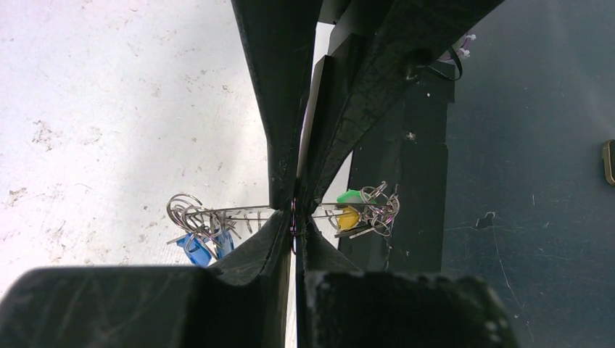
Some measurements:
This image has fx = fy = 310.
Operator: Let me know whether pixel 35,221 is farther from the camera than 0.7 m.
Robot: No
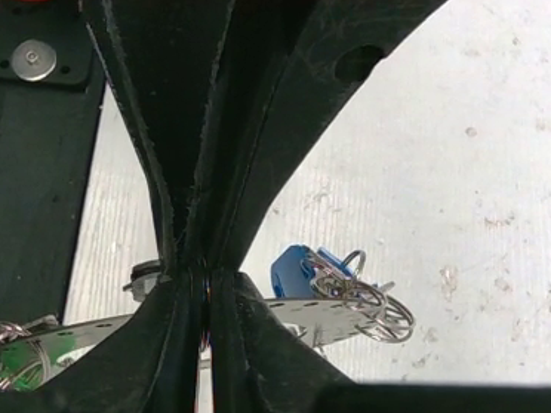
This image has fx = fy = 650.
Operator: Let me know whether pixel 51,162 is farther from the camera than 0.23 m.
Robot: Yes
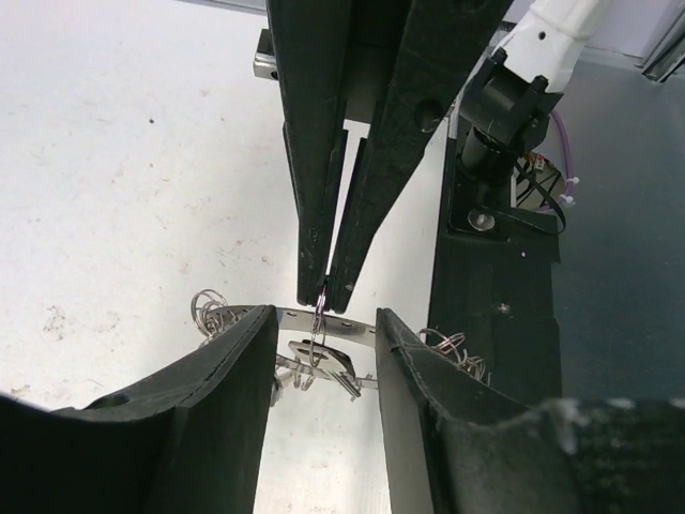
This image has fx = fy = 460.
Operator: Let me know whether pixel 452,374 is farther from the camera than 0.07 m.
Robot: Yes
